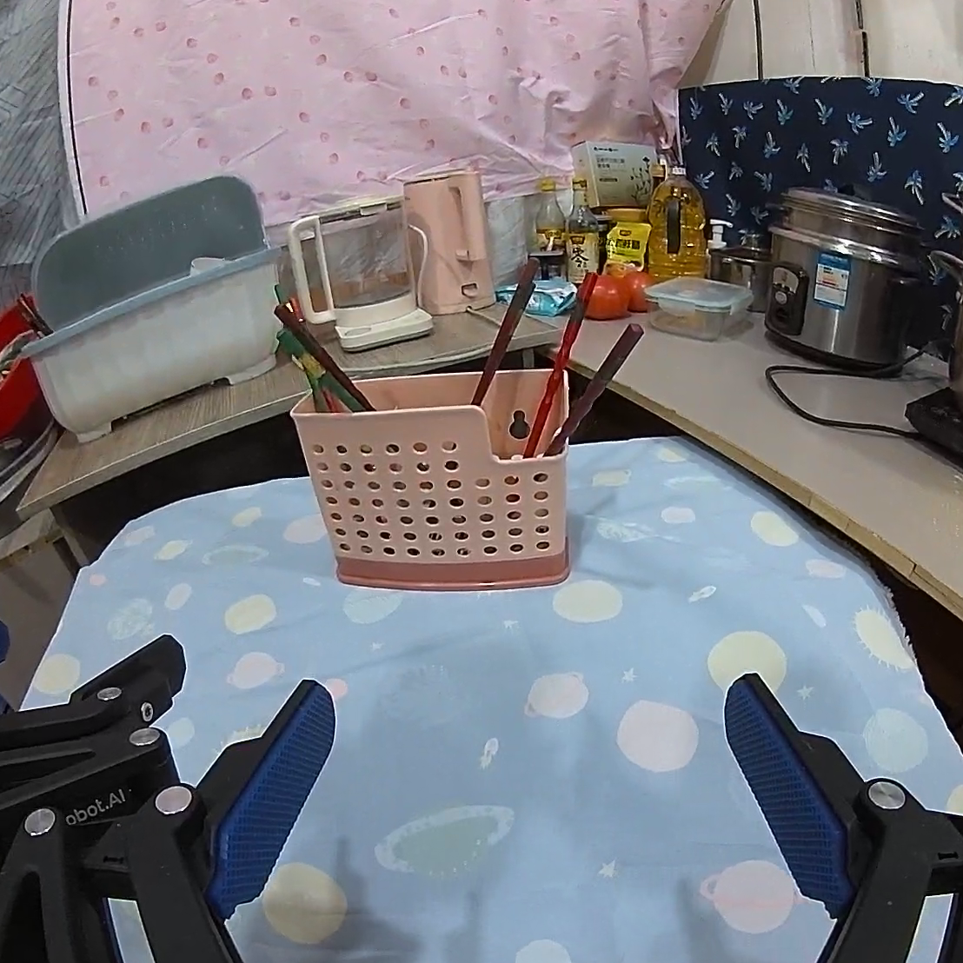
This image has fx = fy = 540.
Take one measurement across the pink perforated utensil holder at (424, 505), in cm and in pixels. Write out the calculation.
Actual size ≈ 15.9 cm
Edges: (426, 374), (437, 589)
Size in pixels = √((437 - 426)² + (589 - 374)²) = 215 px
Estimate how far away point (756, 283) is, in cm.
86.7
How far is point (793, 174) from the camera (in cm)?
80.3
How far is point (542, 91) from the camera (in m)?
0.83
